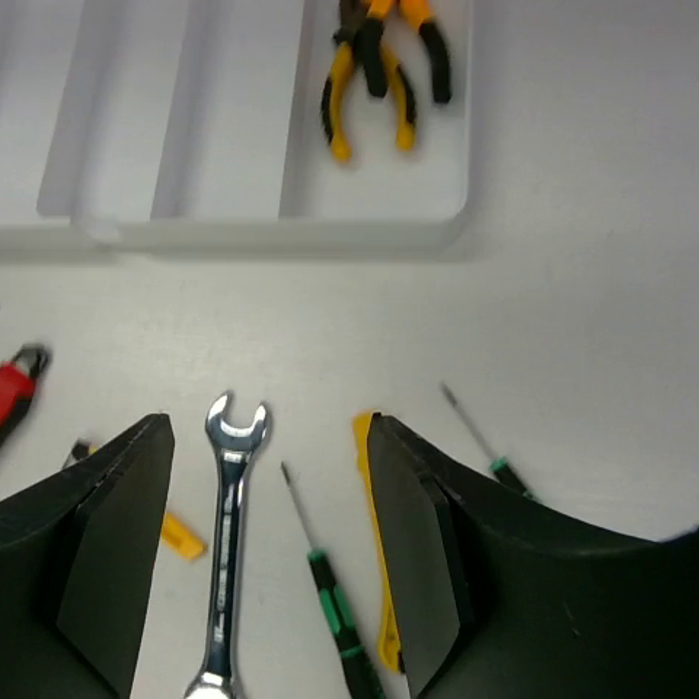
Q: Ignoring left and right, is the pliers near (348, 37) up or down from the silver wrench near (235, 444) in the picture?
A: up
Q: If I jog the gripper right, will it be heading away from the thin screwdriver near (361, 676)? True or false?
A: false
Q: In relation to the thin screwdriver near (361, 676), is the silver wrench near (235, 444) right or left in the image?
A: left
